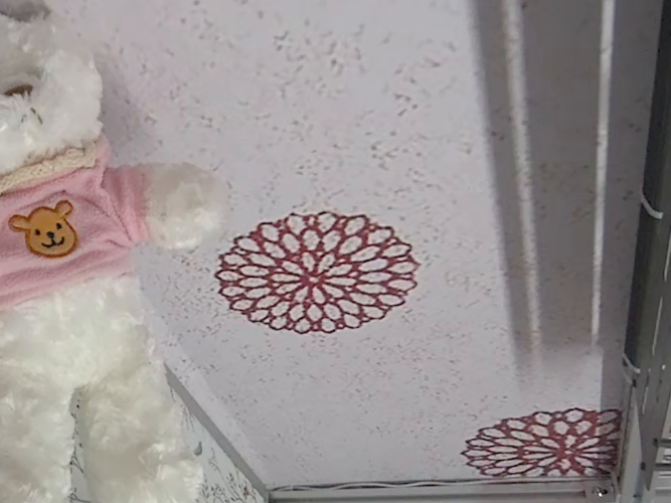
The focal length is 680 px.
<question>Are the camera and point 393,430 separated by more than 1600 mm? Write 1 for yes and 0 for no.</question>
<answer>0</answer>
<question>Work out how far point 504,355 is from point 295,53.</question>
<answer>Close to 389 mm.</answer>
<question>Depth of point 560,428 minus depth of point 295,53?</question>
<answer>The gap is 386 mm.</answer>
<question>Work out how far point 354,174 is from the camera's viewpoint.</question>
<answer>It's about 535 mm away.</answer>
